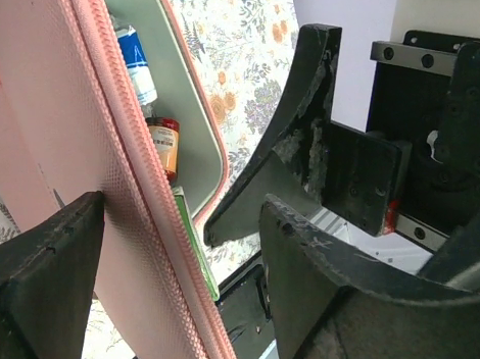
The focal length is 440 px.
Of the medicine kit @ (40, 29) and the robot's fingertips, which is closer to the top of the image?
the medicine kit @ (40, 29)
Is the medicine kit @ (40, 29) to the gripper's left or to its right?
left
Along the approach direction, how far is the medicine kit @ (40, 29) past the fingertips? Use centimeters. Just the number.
3
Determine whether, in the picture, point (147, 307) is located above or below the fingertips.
below
